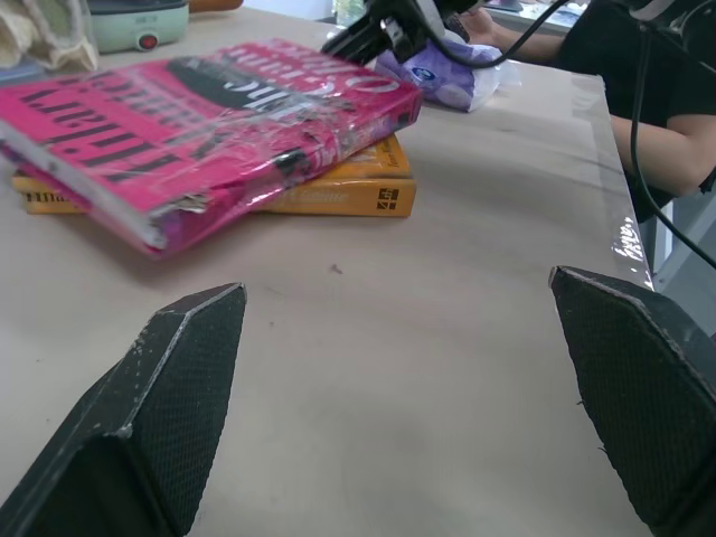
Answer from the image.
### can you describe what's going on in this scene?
a gripper with two dark, textured fingers is over a pale table, with a pink book lying on top of an orange-yellow one. further back there's a purple packet near another dark device with a cable, and a green item with a red spot. someone in dark clothing is partly visible on the right.

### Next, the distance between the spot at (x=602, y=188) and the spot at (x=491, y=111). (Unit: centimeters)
15.8 centimeters

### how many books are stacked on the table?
there are two books in the stack.

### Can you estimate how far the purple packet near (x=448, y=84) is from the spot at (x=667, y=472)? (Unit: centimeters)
44.3 centimeters

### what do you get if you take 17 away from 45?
45 minus 17 is 28.

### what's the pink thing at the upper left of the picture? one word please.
book

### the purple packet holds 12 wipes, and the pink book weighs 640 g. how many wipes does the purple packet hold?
12 wipes

